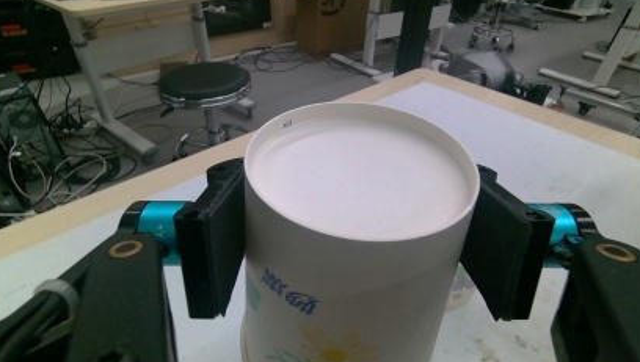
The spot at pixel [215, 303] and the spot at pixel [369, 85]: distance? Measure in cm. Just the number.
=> 225.7
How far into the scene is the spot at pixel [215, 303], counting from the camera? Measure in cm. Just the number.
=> 8.0
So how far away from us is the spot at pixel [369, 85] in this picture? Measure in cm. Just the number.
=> 221.4
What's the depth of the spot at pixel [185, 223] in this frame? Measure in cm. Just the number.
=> 7.3
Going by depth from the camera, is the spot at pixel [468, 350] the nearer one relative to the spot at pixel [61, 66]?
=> yes
